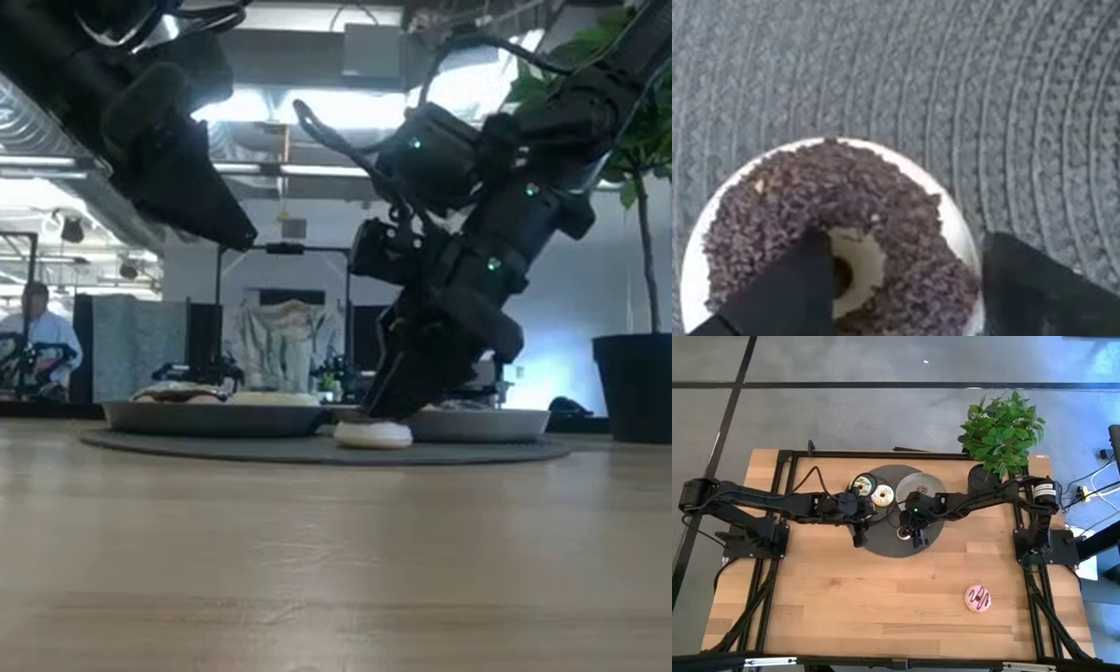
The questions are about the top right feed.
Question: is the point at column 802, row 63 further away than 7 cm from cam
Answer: Yep.

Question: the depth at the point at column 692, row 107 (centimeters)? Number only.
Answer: 12.0

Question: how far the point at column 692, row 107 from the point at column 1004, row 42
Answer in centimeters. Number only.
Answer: 6.4

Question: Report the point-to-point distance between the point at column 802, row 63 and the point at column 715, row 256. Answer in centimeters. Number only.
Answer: 4.6

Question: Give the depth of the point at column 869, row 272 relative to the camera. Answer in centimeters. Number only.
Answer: 9.9

